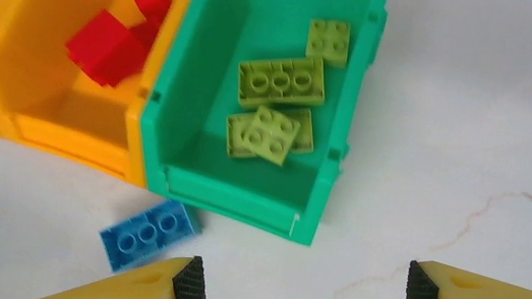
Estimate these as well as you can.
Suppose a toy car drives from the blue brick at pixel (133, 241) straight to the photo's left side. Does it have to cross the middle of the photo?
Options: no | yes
no
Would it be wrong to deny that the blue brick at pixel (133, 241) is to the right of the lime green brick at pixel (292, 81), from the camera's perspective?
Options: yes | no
no
